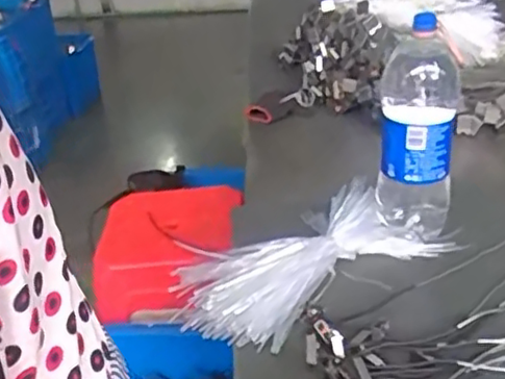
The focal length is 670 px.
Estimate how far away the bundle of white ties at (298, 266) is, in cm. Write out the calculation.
Opposite edges: (194, 330), (451, 242)
Actual size ≈ 38.2 cm
Size in pixels = √((451 − 194)² + (330 − 242)²) = 272 px
Depth = focal length × actual size ÷ size in pixels = 670 × 38.2 ÷ 272 = 94.1 cm
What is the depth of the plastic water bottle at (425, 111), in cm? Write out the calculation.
Opposite edges: (429, 11), (422, 237)
Actual size ≈ 32.2 cm
Size in pixels = √((429 − 422)² + (237 − 11)²) = 226 px
Depth = focal length × actual size ÷ size in pixels = 670 × 32.2 ÷ 226 = 95.5 cm
